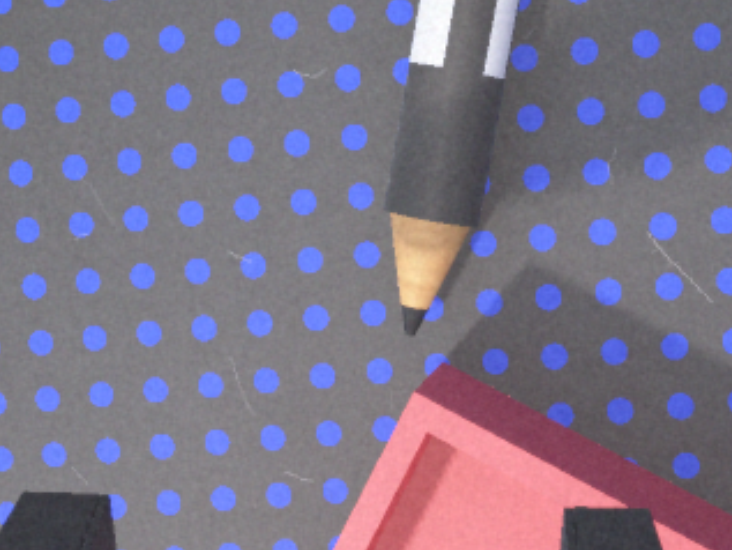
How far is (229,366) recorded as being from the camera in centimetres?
21.4

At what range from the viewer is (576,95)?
19.8 cm

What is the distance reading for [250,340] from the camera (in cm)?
21.2

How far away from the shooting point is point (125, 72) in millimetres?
213

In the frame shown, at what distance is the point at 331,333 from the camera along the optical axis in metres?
0.210
